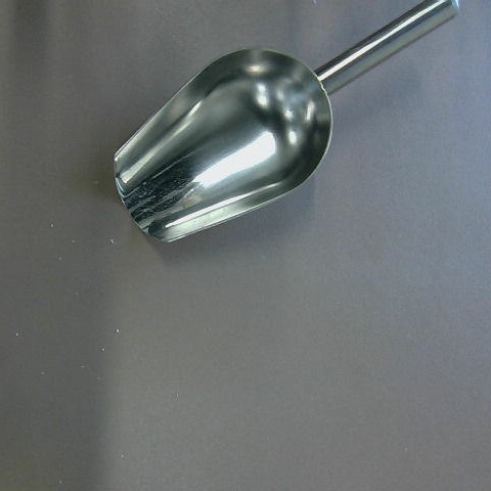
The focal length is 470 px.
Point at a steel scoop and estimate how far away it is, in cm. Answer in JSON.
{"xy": [243, 133], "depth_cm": 31.3}
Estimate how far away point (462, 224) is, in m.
0.34
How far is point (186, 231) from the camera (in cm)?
31.8
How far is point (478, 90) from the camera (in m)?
0.34
